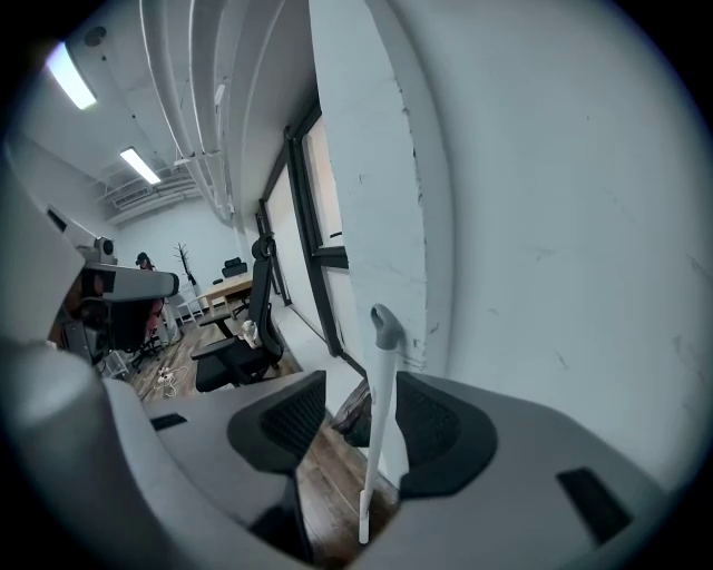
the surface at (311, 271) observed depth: 110cm
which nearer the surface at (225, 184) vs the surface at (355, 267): The surface at (355, 267)
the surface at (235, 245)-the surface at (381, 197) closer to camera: The surface at (381, 197)
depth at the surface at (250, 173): 128cm
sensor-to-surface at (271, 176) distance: 147cm
